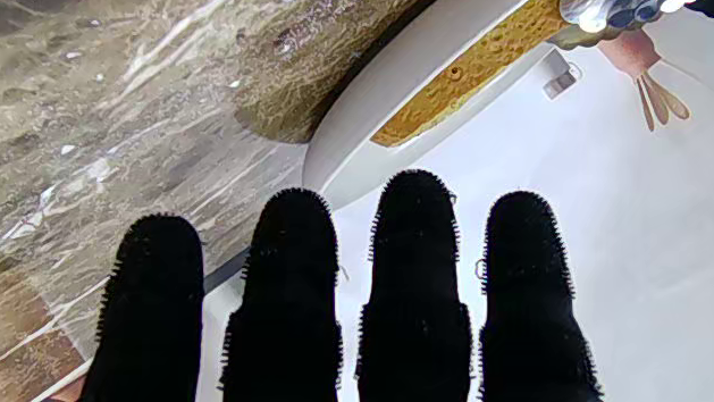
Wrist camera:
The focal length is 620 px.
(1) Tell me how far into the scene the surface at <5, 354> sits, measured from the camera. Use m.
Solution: 0.363 m
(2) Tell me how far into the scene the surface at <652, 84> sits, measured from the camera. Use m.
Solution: 0.754 m
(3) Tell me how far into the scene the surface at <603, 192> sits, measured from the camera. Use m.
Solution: 0.719 m
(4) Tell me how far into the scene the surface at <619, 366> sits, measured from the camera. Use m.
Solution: 0.665 m
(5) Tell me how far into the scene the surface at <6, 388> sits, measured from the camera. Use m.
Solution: 0.432 m
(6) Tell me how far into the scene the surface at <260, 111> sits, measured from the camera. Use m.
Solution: 0.285 m
